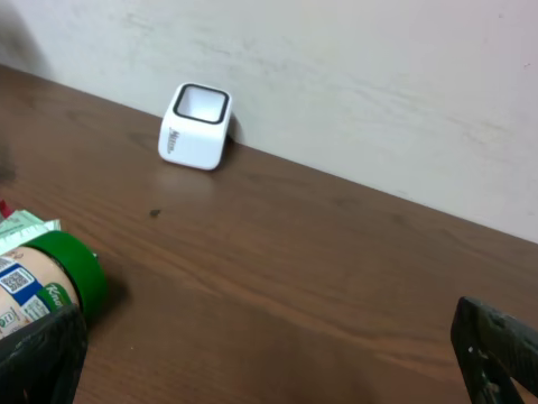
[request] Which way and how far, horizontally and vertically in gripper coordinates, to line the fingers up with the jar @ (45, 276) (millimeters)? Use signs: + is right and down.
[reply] [-133, 63]
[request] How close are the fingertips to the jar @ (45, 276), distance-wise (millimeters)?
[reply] 183
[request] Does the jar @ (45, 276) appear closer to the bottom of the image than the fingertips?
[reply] no
